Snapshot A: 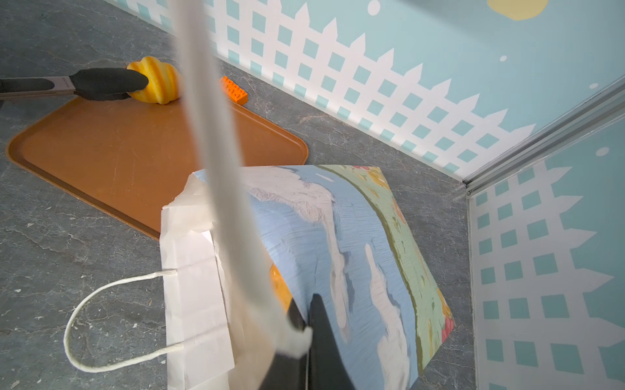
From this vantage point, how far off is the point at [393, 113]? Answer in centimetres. 49.9 cm.
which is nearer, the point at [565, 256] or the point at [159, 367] The point at [159, 367].
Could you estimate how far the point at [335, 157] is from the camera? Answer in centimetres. 45.8 cm.
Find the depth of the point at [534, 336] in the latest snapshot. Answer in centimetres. 32.4 cm.
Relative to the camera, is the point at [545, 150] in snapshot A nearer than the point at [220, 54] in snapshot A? Yes.
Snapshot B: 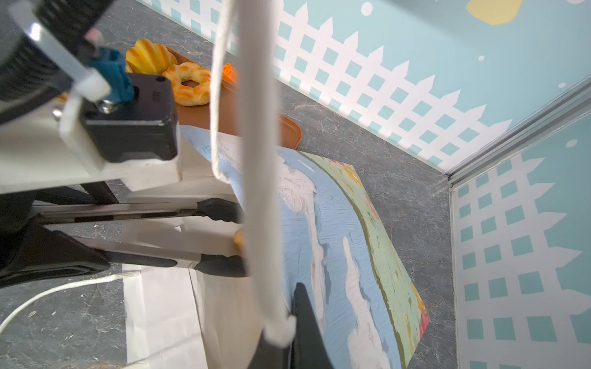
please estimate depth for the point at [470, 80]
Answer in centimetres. 43.7 cm.
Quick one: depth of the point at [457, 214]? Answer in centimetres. 55.2 cm.
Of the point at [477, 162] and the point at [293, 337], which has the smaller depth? The point at [293, 337].
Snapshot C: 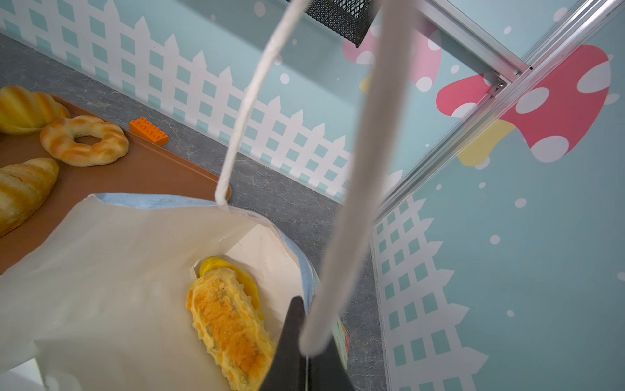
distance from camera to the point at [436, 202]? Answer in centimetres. 49.5 cm.
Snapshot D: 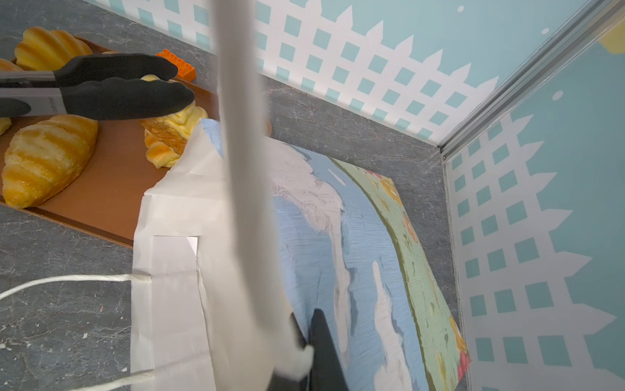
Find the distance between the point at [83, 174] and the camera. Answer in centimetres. 31.1 cm.
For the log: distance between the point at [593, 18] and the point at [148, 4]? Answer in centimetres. 75.0 cm.
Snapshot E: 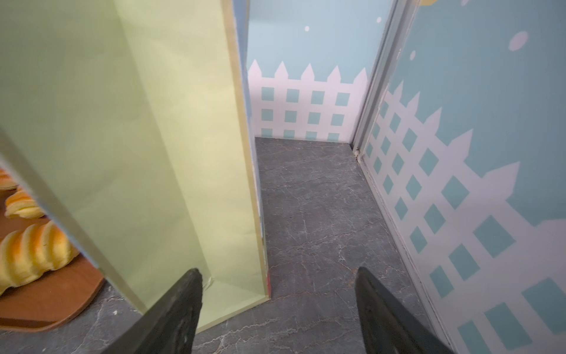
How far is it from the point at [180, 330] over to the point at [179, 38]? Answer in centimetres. 10.7 cm.
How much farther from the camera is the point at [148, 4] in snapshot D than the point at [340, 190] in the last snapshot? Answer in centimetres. 10.2 cm.
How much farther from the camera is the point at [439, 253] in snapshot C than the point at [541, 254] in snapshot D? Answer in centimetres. 8.6 cm.
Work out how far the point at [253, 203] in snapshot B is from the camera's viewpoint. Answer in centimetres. 7.3 cm.
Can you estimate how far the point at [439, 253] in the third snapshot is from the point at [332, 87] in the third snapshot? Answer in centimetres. 39.0 cm.
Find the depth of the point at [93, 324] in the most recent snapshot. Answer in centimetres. 20.4 cm.
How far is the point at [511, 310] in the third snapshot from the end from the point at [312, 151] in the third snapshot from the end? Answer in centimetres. 45.7 cm.
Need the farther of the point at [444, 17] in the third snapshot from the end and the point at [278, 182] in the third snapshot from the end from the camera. The point at [278, 182] in the third snapshot from the end.
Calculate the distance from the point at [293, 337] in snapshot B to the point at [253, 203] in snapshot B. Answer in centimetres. 4.0 cm.
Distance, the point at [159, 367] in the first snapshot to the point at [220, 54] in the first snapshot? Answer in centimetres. 58.6 cm.
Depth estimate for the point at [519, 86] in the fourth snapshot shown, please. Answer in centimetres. 43.6 cm.
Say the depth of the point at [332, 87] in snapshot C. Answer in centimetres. 47.8 cm.
